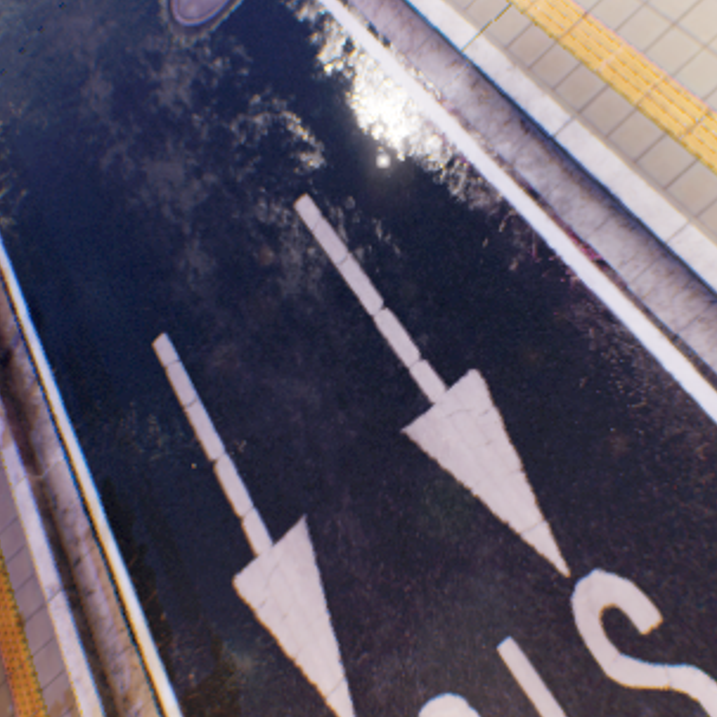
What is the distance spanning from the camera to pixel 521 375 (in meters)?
5.97

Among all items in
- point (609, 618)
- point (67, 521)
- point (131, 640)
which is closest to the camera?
point (609, 618)

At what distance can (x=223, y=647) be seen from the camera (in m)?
6.79

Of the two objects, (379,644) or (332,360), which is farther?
(332,360)

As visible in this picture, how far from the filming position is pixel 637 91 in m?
5.82

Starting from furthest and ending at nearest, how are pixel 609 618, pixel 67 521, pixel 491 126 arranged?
1. pixel 67 521
2. pixel 491 126
3. pixel 609 618

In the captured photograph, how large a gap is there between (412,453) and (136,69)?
646 cm

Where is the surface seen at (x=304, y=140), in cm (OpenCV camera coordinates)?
(-54, -228, 788)

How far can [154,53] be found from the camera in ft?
31.4

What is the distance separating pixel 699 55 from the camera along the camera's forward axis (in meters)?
5.63

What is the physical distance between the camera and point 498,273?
20.7 feet

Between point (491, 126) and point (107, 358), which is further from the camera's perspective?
point (107, 358)

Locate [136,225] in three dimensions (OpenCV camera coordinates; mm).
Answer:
(-2516, -1542, 8890)

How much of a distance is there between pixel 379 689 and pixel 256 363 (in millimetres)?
3139

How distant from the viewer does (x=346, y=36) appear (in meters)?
7.95

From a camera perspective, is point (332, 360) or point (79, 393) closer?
point (332, 360)

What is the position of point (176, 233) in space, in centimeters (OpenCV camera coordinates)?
(-197, -140, 851)

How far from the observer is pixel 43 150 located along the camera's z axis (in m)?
10.3

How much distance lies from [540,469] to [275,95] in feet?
16.6

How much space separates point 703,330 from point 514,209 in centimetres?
191

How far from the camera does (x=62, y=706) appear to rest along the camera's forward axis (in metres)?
7.28

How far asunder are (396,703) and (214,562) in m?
2.16

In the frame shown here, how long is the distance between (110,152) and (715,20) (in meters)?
6.99
